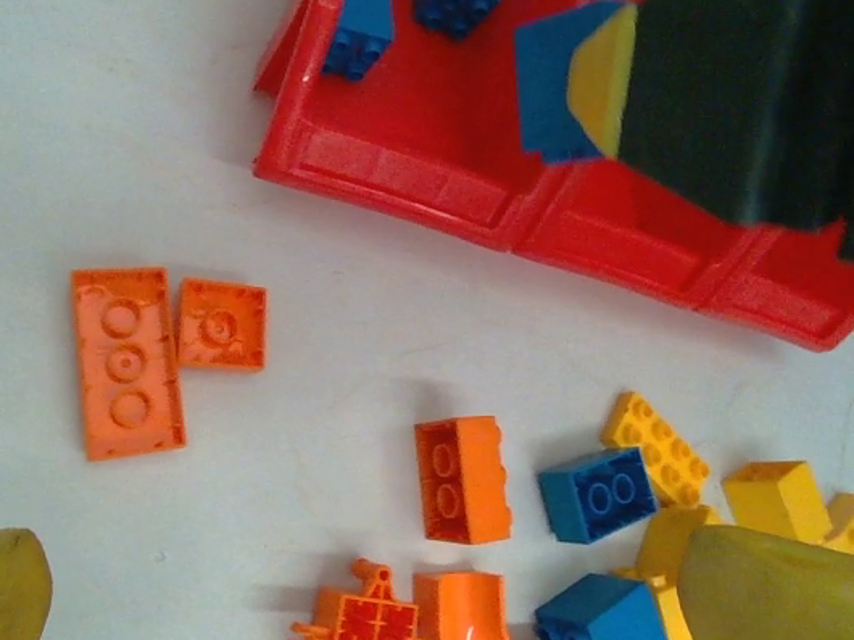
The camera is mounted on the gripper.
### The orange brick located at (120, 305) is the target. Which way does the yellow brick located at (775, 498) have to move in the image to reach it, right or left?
left

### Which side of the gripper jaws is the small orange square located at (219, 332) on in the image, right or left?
left

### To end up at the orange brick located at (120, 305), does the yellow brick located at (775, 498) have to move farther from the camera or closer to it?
closer

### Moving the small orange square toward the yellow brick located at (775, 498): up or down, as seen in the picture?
down

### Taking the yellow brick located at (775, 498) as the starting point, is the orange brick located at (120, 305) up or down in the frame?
up

